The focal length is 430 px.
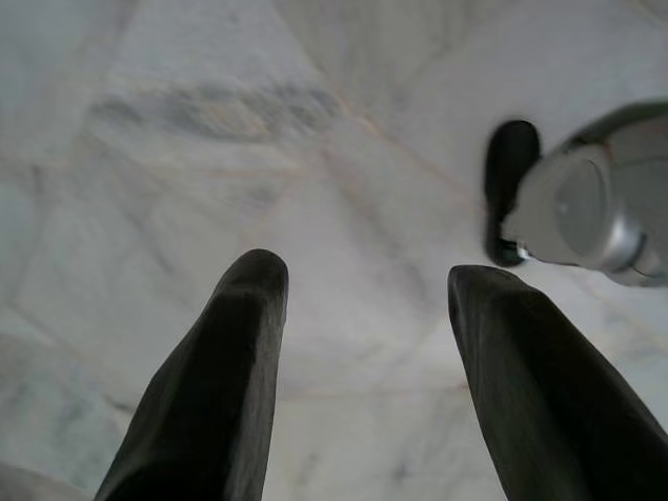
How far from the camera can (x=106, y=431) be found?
0.86 m

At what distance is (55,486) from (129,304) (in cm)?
47.9

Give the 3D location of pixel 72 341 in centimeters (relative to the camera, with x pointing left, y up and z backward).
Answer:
(51.1, -17.8, -83.3)

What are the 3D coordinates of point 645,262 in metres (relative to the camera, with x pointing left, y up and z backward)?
(-0.167, -0.007, -0.226)

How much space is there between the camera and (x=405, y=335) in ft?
2.19

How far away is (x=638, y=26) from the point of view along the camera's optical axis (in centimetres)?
51.6

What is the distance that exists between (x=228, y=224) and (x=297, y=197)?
0.12 metres

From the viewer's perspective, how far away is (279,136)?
0.62 metres

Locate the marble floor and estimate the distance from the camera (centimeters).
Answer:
(208,134), 63.2 centimeters

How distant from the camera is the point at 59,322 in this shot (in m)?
0.83

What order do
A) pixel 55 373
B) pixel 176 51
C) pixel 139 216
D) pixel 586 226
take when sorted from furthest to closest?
pixel 55 373, pixel 139 216, pixel 176 51, pixel 586 226

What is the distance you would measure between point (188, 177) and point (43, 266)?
0.39 m

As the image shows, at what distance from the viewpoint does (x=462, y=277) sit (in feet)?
0.32

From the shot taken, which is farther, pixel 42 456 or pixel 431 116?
pixel 42 456

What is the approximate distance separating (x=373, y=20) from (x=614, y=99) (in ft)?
1.07

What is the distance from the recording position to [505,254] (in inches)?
23.19

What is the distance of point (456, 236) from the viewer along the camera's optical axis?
0.61m

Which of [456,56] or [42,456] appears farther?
[42,456]
